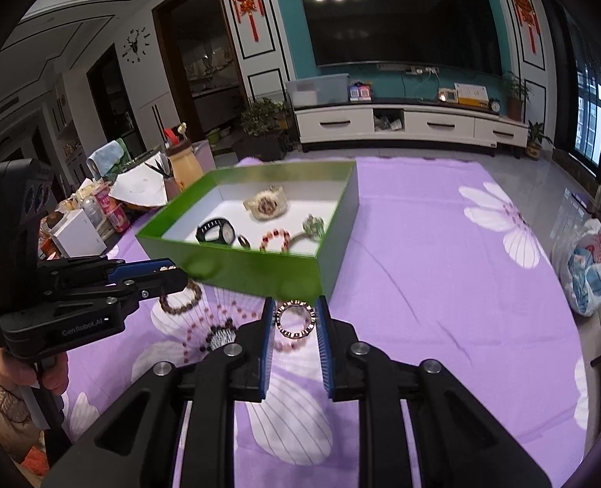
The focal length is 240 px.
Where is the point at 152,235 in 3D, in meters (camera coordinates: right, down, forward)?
(-0.226, -0.012, 0.315)

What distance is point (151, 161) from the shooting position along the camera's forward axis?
533 mm

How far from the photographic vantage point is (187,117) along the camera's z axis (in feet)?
7.459

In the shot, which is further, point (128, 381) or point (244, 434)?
point (128, 381)

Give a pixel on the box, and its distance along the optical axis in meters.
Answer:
(336,240), 0.239 meters

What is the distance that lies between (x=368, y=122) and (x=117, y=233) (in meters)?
1.731

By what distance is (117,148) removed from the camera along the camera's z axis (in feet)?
1.816

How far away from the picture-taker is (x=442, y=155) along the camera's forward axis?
149.2 centimetres

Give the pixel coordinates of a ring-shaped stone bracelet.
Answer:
(296, 319)

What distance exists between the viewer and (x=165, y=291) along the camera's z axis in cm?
15.0

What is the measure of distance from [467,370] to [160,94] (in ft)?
10.462

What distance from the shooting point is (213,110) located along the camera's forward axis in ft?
9.396

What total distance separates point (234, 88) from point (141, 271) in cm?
413.1

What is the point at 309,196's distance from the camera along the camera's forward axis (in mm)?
390

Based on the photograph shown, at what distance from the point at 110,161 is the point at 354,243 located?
0.746 metres

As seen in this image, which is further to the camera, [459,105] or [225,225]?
[459,105]

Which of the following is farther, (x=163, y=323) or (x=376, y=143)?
(x=376, y=143)

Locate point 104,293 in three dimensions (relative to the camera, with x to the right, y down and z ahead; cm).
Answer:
(-11.2, 2.9, 10.0)

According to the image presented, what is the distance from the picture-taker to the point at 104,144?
2566 mm
